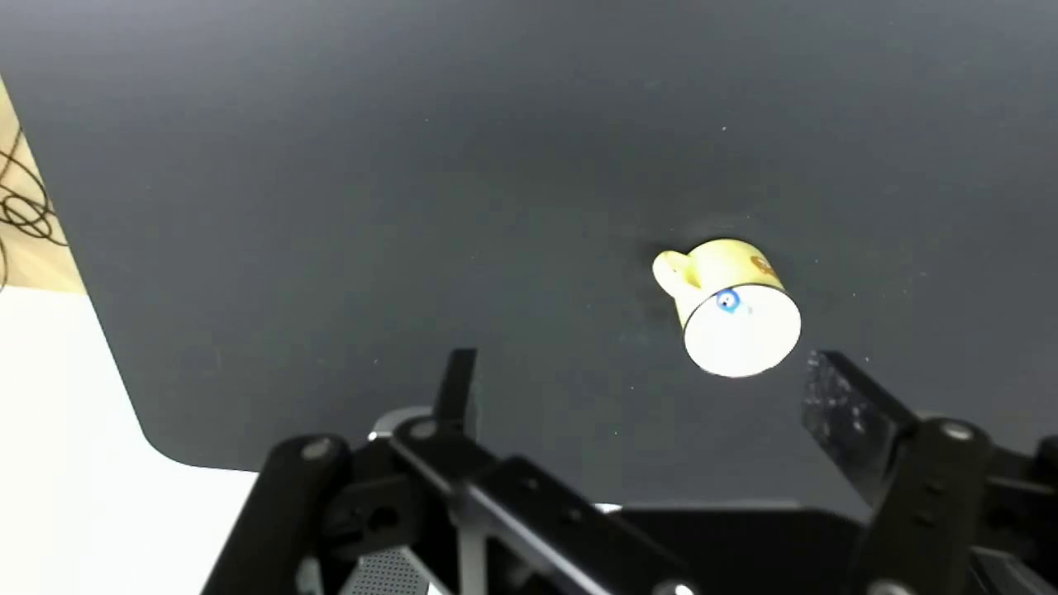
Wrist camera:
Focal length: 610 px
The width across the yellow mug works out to 82 mm.
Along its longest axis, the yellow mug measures 120 mm.
